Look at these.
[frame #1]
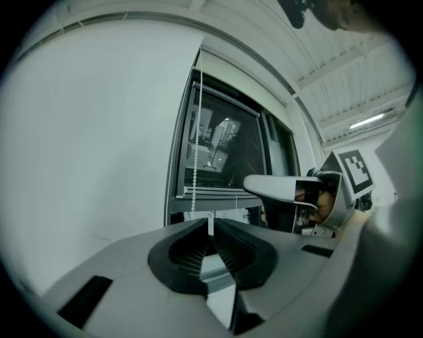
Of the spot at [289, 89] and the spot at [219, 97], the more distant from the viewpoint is the spot at [289, 89].
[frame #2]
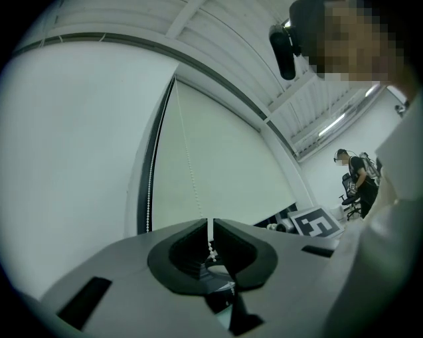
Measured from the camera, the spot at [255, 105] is 1.294 metres away.
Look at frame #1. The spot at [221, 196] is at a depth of 0.524 metres.
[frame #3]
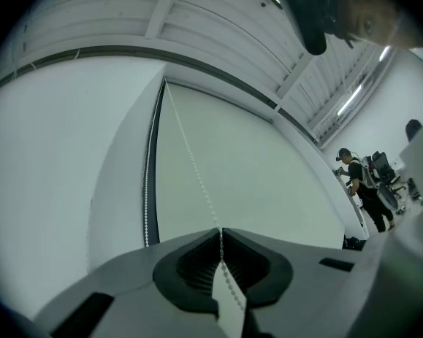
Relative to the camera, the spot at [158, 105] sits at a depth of 0.477 metres.
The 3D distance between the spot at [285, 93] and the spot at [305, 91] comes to 0.668 metres.
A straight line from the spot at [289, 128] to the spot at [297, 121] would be 0.884 metres long.
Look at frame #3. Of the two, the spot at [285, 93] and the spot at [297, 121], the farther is the spot at [297, 121].
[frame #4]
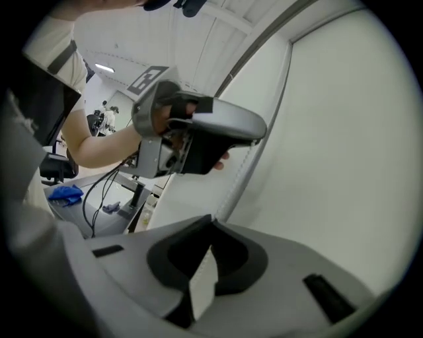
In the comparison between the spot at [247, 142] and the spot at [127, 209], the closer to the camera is the spot at [247, 142].
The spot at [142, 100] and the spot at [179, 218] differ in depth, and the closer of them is the spot at [142, 100].
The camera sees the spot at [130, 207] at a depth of 0.520 metres.
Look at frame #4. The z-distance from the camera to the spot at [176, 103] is 0.110 metres.
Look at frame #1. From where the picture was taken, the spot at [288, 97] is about 1.080 metres away.
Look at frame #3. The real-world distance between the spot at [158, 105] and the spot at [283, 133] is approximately 1.444 metres.
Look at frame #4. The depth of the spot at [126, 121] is 3.184 metres.
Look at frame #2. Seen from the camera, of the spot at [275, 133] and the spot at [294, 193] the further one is the spot at [275, 133].
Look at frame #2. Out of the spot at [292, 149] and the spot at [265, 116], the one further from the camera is the spot at [292, 149].
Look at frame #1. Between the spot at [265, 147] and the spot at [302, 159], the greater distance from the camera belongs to the spot at [302, 159].
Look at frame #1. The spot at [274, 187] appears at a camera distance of 0.108 metres.
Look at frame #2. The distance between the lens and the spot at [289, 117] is 1.666 metres.
